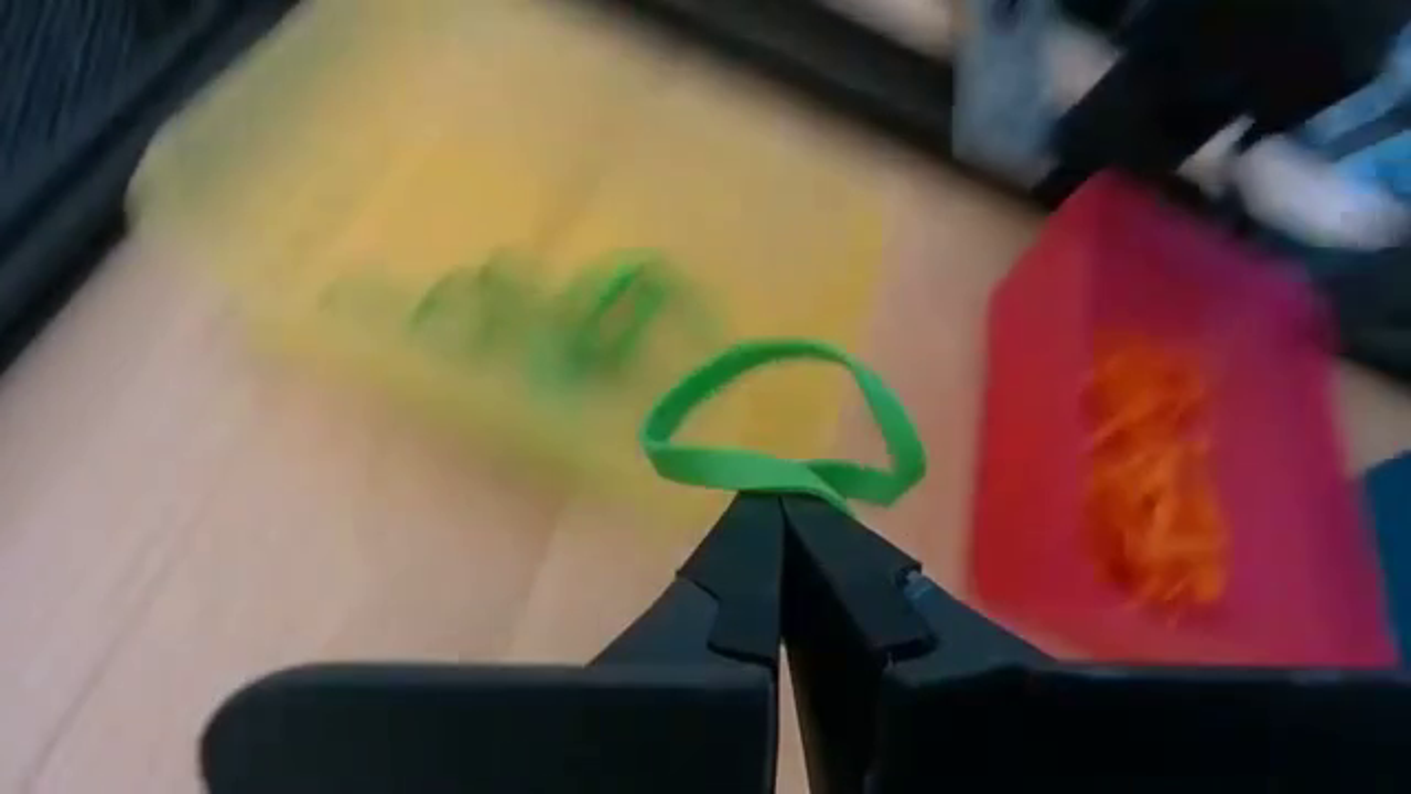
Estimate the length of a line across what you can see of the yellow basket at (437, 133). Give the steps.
Actual span ~ 22.2 cm
Edges: (220, 84), (775, 334)
Span in pixels = sqrt((775 - 220)**2 + (334 - 84)**2) = 609 px
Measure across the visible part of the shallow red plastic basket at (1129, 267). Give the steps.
Actual span ~ 13.5 cm
Edges: (985, 415), (1334, 425)
Span in pixels = sqrt((1334 - 985)**2 + (425 - 415)**2) = 349 px
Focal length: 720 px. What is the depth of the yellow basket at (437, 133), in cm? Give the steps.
Depth = focal length * actual span / span in pixels = 720 * 22.2 / 609 = 26.2 cm
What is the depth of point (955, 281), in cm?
33.4
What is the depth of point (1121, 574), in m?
0.27
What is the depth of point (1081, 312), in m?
0.26
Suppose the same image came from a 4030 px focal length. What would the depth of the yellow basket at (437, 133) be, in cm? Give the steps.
Depth = focal length * actual span / span in pixels = 4030 * 22.2 / 609 = 146.9 cm
